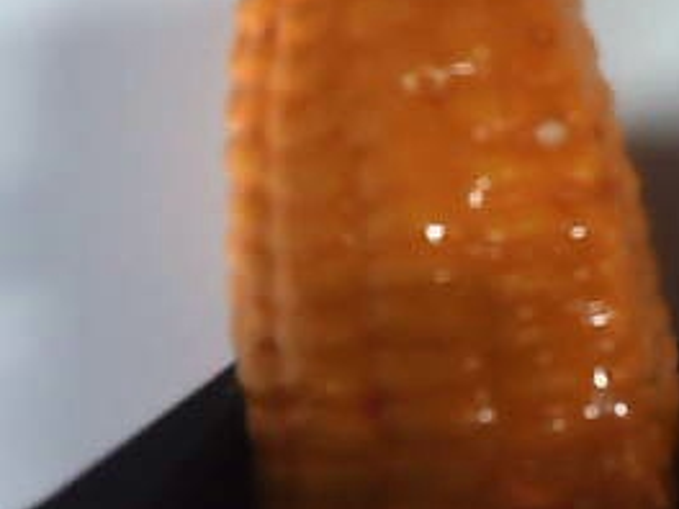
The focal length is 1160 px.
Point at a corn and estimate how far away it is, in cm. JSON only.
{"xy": [459, 358], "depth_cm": 9.8}
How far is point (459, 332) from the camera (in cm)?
9.8
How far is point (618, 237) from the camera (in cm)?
10.3
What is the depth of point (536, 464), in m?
0.098
